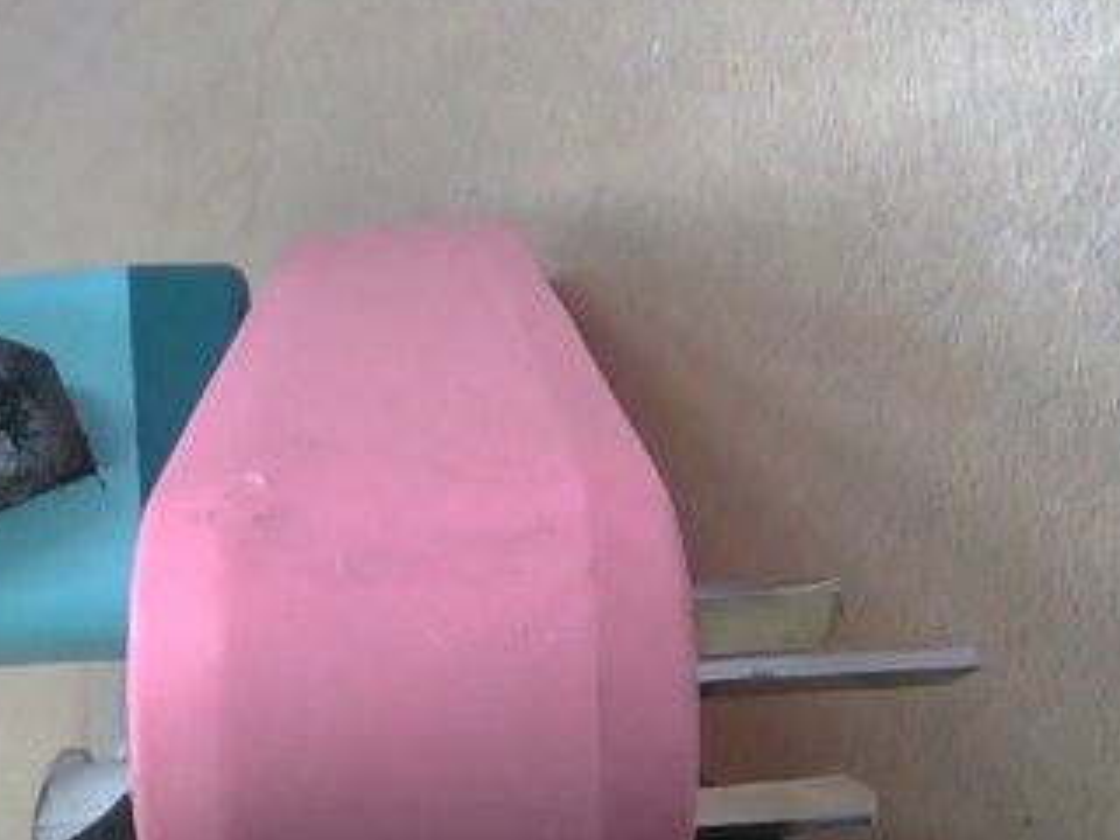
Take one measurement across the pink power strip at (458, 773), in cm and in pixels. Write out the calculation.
Physical span ≈ 3.0 cm
Edges: (134, 784), (698, 765)
Span in the image = √((698 − 134)² + (784 − 765)²) = 564 px
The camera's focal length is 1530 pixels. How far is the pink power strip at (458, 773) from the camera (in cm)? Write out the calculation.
Distance = focal length × physical span / span in the image = 1530 × 3.0 / 564 = 8.1 cm
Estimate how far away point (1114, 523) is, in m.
0.14
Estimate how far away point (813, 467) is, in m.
0.17
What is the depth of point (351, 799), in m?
0.08
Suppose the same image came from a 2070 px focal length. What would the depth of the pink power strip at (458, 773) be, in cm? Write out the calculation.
Distance = focal length × physical span / span in the image = 2070 × 3.0 / 564 = 11.0 cm
